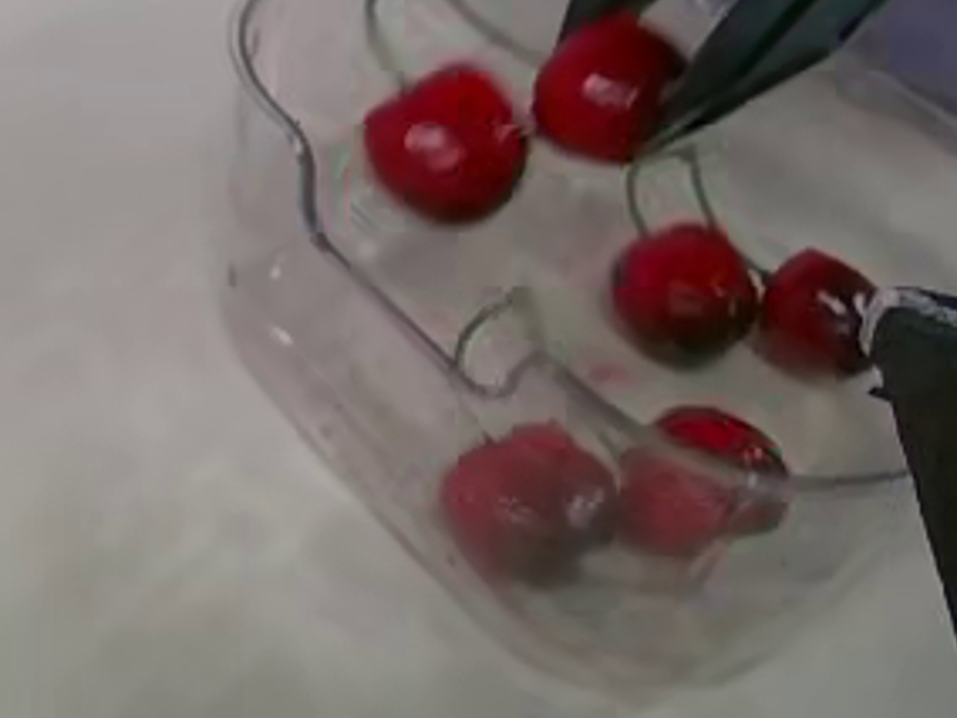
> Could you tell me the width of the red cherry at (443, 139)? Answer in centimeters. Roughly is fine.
The red cherry at (443, 139) has a width of 4cm.
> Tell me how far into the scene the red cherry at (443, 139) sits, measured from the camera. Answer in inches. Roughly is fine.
The distance from the camera to the red cherry at (443, 139) is 12in.
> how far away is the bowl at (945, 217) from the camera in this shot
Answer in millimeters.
The estimated depth of the bowl at (945, 217) from the camera is 347mm.
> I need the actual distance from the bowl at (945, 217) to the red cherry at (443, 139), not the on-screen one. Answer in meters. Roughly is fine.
The segment joining the bowl at (945, 217) and the red cherry at (443, 139) has a length of 0.14m.
